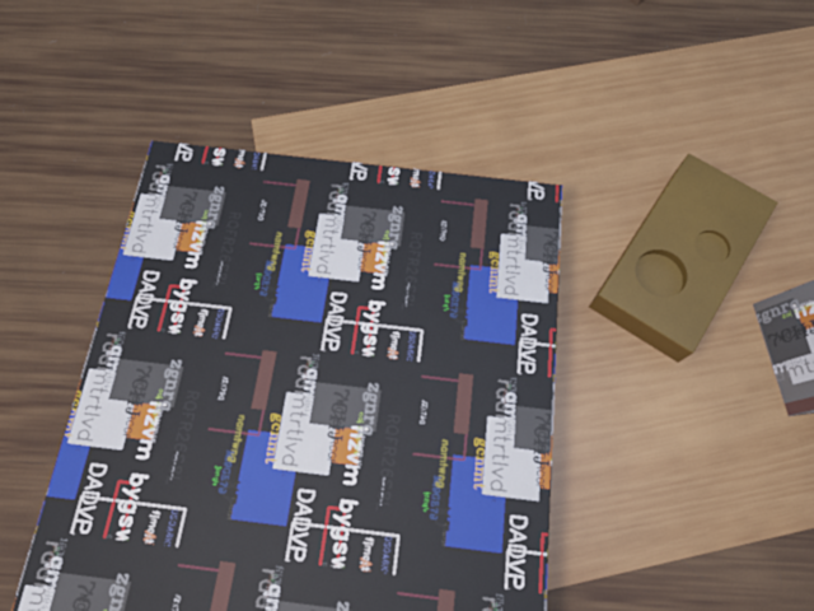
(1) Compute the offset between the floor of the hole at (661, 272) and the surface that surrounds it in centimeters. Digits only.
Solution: 0.7
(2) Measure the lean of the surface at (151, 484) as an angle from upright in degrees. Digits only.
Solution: 90
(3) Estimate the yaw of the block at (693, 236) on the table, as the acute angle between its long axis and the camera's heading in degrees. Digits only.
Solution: 33
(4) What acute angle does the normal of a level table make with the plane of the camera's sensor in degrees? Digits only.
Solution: 70
